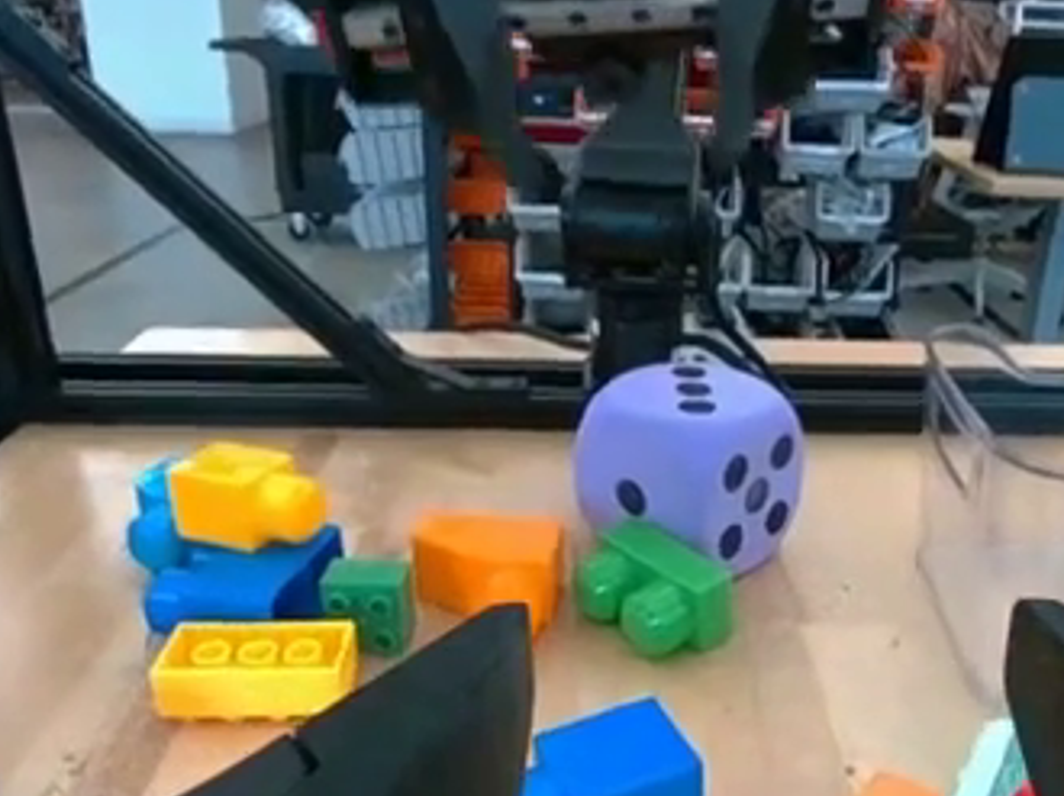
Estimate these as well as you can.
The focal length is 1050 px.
Input: open gripper how much for the purple die?
A: 10.4 cm
B: 5.5 cm
Output: A: 10.4 cm
Input: Camera distance of the purple die?
A: 43.9 cm
B: 200.8 cm
C: 93.9 cm
Output: A: 43.9 cm
